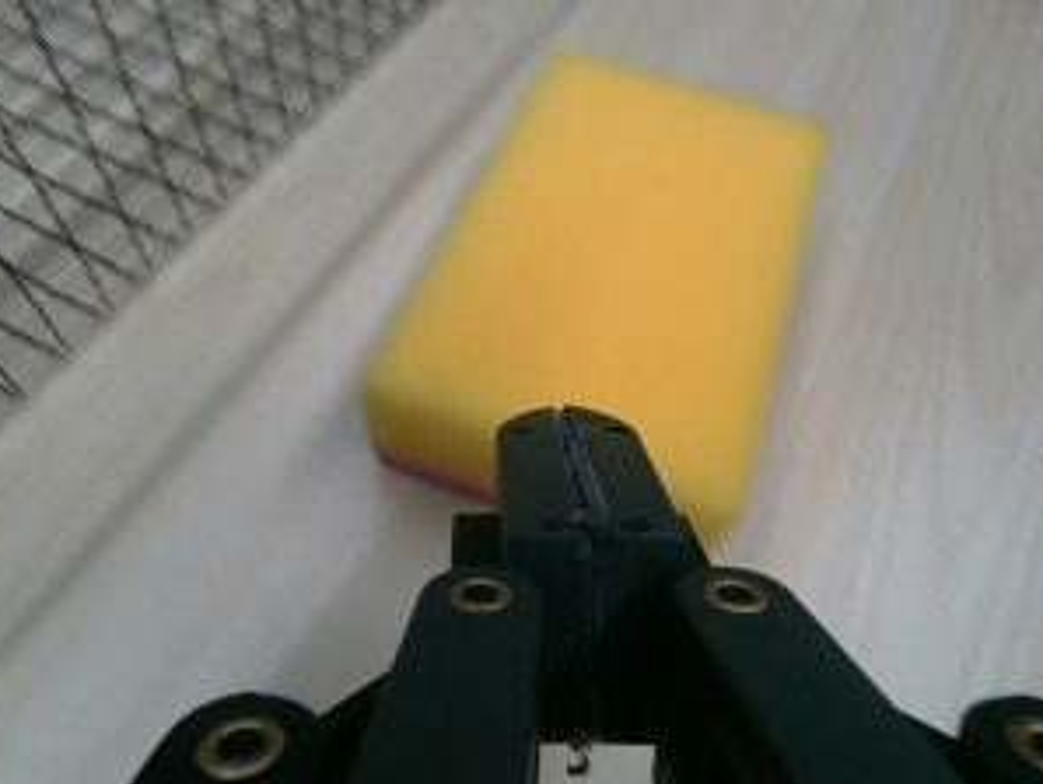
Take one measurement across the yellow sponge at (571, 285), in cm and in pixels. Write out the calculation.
Real span ≈ 7.1 cm
Endpoints: (437, 250), (779, 341)
Span in pixels = √((779 − 437)² + (341 − 250)²) = 354 px
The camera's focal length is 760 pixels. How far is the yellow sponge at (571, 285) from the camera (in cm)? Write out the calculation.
Depth = focal length × real span ÷ span in pixels = 760 × 7.1 ÷ 354 = 15.2 cm
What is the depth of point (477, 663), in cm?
6.1
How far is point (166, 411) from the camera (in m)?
0.164
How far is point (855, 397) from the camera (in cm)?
17.6
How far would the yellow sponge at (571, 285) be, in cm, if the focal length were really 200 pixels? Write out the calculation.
Depth = focal length × real span ÷ span in pixels = 200 × 7.1 ÷ 354 = 4.0 cm
